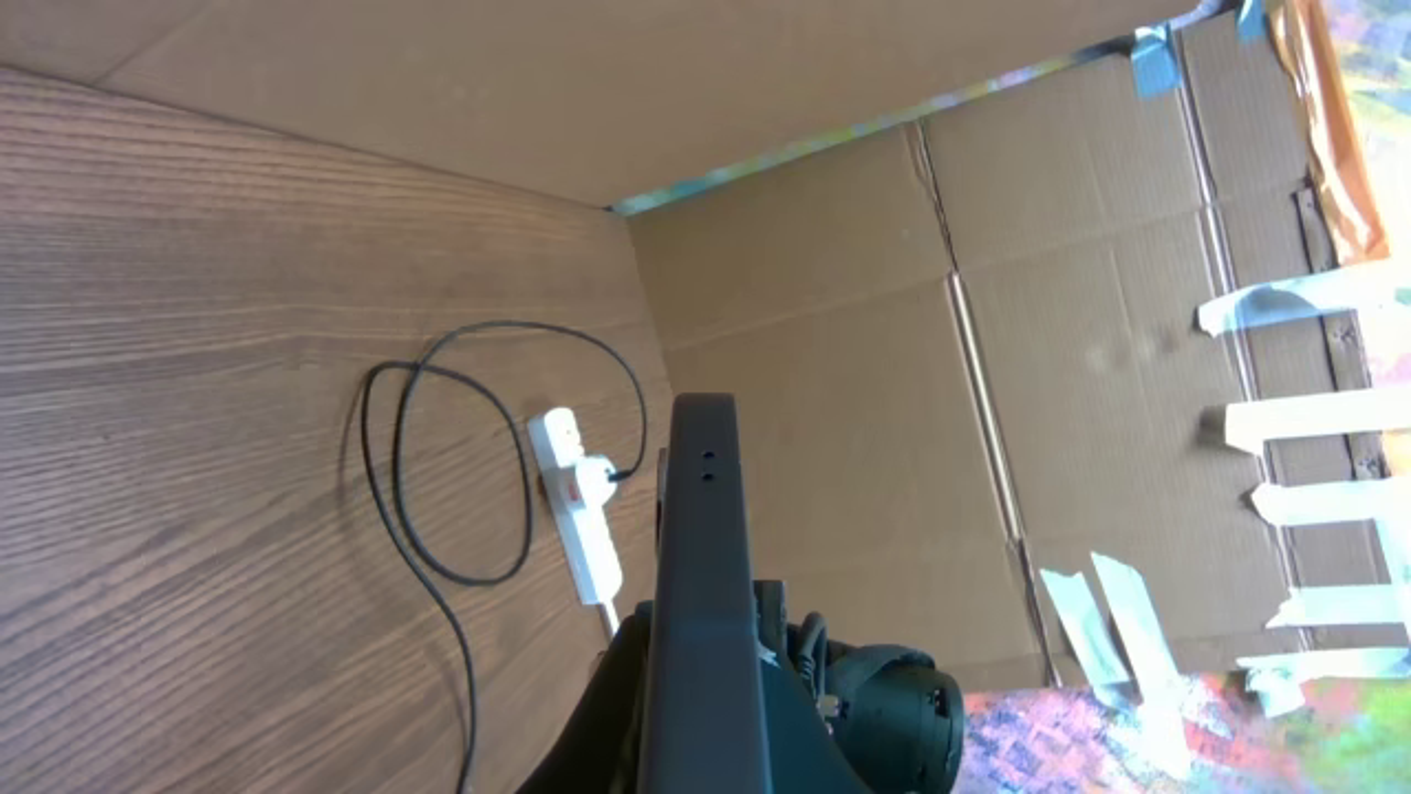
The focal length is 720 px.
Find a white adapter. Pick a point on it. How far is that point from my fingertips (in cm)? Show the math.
Where the fingertips would meet: pixel (700, 651), depth ≈ 9.5 cm
White adapter: pixel (580, 486), depth ≈ 71.2 cm
Ahead = object depth − fingertip depth = 71.2 − 9.5 = 61.7 cm
Right of the fingertips ≈ -12.5 cm
Down from the fingertips ≈ 5.4 cm
Distance = √(ahead² + right² + down²) = √(61.7² + (-12.5)² + 5.4²) = 63.2 cm
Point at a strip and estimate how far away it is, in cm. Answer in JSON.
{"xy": [1370, 409], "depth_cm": 85.2}
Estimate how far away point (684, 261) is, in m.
1.088
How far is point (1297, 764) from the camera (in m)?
0.944
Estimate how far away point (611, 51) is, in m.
0.558
